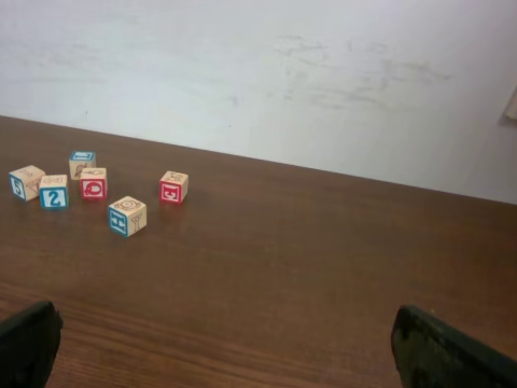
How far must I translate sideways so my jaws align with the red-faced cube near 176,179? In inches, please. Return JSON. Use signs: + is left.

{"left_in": 2.6}

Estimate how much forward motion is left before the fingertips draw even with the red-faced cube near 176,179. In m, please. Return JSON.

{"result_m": 0.357}

